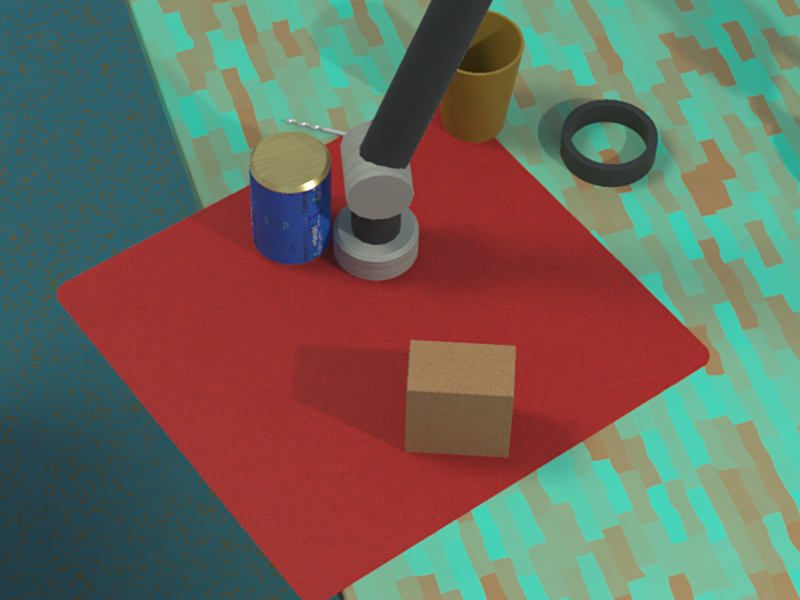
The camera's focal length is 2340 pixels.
Prompt: The can @ 291,197 is how far from the camera?
Response: Its depth is about 2.09 m.

Prompt: Estimate the camera's range to the cup @ 484,81.
Response: About 2.18 m from the camera.

Prompt: What is the distance between the camera and the point at 715,414?
Response: Its depth is about 2.07 m.

Prompt: What distance is the point at 337,143 from the camera at?
Response: The depth is 2.26 m.

Prompt: Relative to the camera, is the point at 65,119 nearer than the point at 121,568? True or false?
Response: False.

Prompt: the camera and the point at 282,185 more than 1.2 m apart? True or false?
Response: True.

Prompt: How far is the point at 121,568 from the can @ 291,197?
Response: I get 0.90 m.

